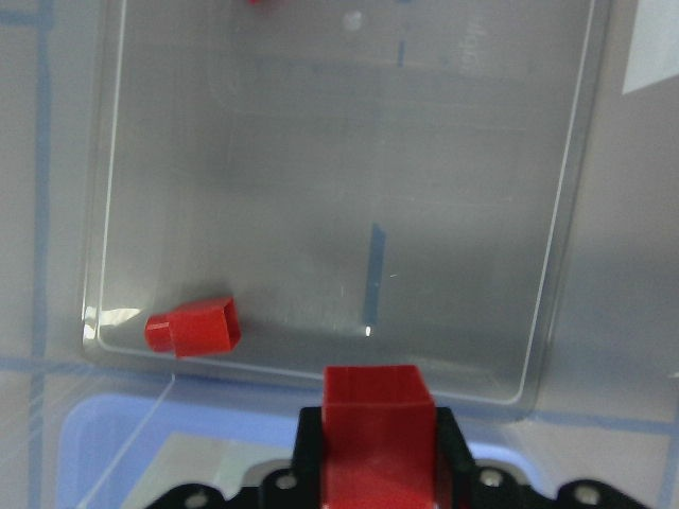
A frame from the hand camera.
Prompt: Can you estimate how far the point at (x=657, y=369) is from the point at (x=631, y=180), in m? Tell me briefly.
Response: Straight line: 0.136 m.

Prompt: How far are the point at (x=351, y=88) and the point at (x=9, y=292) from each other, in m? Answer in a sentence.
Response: I'd say 0.278 m.

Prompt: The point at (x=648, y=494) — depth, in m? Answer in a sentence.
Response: The camera is 0.361 m from the point at (x=648, y=494).

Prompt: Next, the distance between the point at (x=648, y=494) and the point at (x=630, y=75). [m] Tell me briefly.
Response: Estimated: 0.301 m.

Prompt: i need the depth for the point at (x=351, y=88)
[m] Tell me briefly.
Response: 0.328 m.

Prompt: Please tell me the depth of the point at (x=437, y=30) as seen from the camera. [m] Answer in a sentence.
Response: The depth is 0.323 m.

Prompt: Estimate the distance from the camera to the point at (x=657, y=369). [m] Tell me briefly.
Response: Roughly 0.349 m.

